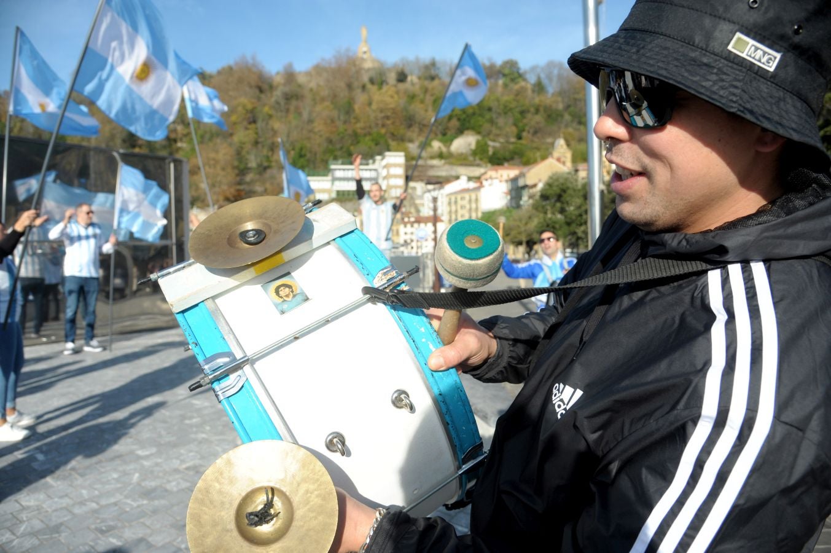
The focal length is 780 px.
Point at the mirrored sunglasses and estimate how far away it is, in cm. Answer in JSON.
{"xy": [637, 98], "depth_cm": 91.5}
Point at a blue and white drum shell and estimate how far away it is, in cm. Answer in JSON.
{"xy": [331, 364], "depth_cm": 122.0}
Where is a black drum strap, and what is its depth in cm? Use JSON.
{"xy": [518, 294], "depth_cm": 109.2}
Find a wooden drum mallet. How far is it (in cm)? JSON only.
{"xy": [466, 263], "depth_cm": 106.9}
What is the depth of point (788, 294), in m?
0.816
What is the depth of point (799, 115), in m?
0.838
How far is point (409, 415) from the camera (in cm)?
123.3
